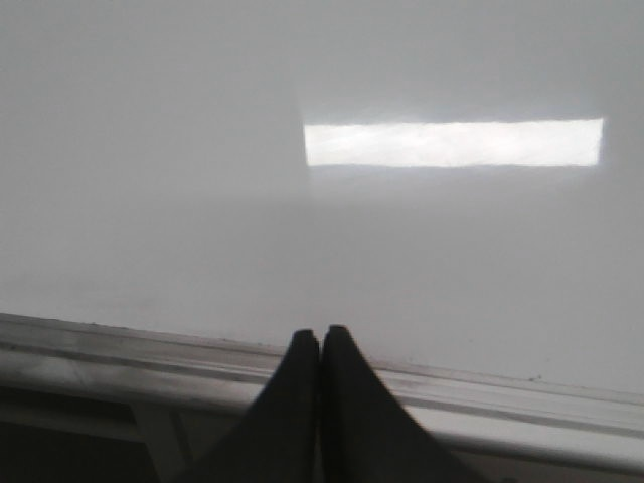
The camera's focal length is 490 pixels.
Q1. Give the depth of the spot at pixel (x=507, y=345) relative to the camera. I need it in meters.
A1. 0.160

Q2. How distant is the spot at pixel (x=611, y=167) from the spot at pixel (x=50, y=292) in meters?
A2. 0.195

Q3. Distance of the spot at pixel (x=442, y=293) from the lens in meters?
A3. 0.166

Q4. What depth would a depth sensor at the camera report for the spot at pixel (x=457, y=433) in meters?
A4. 0.143

Q5. What depth does the camera see the spot at pixel (x=50, y=292) at in meters?
A5. 0.168

Q6. Could you estimate how far the spot at pixel (x=611, y=167) is from the camera in meters?
A6. 0.170

